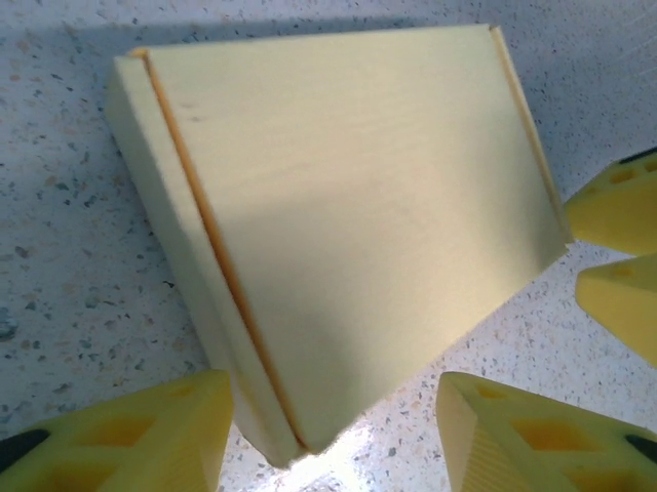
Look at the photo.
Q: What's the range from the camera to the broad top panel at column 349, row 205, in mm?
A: About 113 millimetres.
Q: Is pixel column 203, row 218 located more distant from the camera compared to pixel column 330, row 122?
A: No
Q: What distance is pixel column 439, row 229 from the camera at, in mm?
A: 130 millimetres, roughly.
